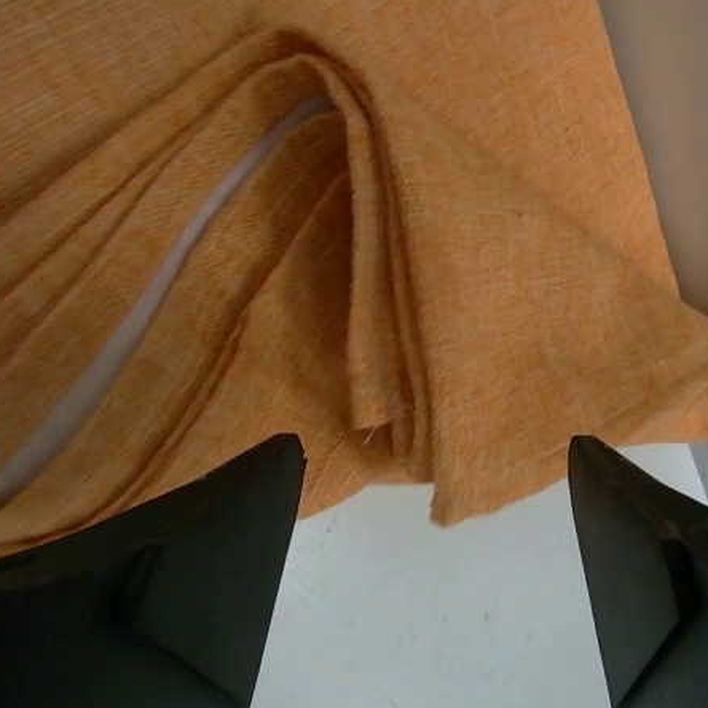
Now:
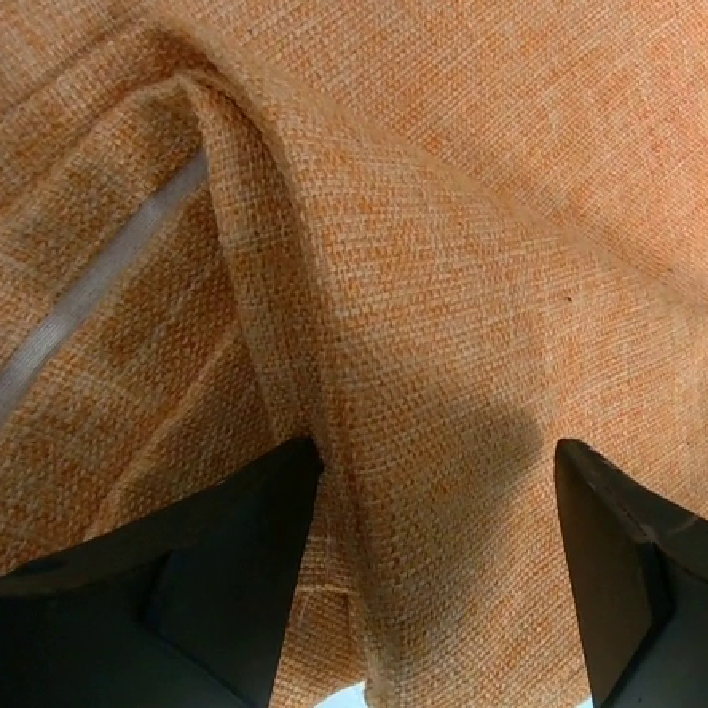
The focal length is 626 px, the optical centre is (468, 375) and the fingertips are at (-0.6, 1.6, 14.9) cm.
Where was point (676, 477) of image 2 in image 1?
[599, 359]
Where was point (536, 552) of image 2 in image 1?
[513, 376]
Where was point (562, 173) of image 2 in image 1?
[508, 152]
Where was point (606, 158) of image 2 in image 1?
[537, 145]
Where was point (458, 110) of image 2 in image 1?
[441, 102]
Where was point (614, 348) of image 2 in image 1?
[550, 259]
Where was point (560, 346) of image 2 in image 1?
[516, 246]
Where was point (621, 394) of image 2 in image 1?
[557, 291]
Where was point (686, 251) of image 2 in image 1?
[595, 218]
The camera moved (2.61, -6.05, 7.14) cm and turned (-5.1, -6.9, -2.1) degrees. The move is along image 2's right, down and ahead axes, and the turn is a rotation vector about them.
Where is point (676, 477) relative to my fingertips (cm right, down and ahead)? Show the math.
Match in image 1: (599, 359)
Lens distortion: small
Without the rotation = (599, 359) rotated by (5.1, 6.9, 2.1) degrees = (683, 308)
Shift in y = 308 - 477 = -169 px
Pixels from centre = 308 - 375 = -67 px
Depth = (focal length × move down - pixels from centre × move ahead) / shift = (626 × (-6.05) - (-67) × 7.14) / (-169) = (-3787.3 - (-478.38)) / (-169) = -3308.92 / (-169) = 19.6 cm
Right of the camera = (x - centre x) × depth / focal length = (676 - 468) × 19.6 / 626 = 6.5 cm
Down from the camera = (y - centre y) × depth / focal length = (477 - 375) × 19.6 / 626 = 3.2 cm
Offset = (right, down, depth) - fingertips = (6.5, 3.2, 19.6) - (-0.6, 1.6, 14.9) = (7.1, 1.6, 4.7) cm
Would closing now pinch that exact spot? no
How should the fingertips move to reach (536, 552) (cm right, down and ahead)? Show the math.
Match in image 1: (513, 376)
Lens distortion: small
Without the rotation = (513, 376) rotated by (5.1, 6.9, 2.1) degrees = (591, 323)
Shift in y = 323 - 552 = -229 px
Pixels from centre = 323 - 375 = -52 px
Depth = (focal length × move down - pixels from centre × move ahead) / shift = (626 × (-6.05) - (-52) × 7.14) / (-229) = (-3787.3 - (-371.28)) / (-229) = -3416.02 / (-229) = 14.9 cm
Right of the camera = (x - centre x) × depth / focal length = (536 - 468) × 14.9 / 626 = 1.6 cm
Down from the camera = (y - centre y) × depth / focal length = (552 - 375) × 14.9 / 626 = 4.2 cm
Offset = (right, down, depth) - fingertips = (1.6, 4.2, 14.9) - (-0.6, 1.6, 14.9) = (2.2, 2.6, 0.0) cm
Would closing now pinch that exact spot? maybe
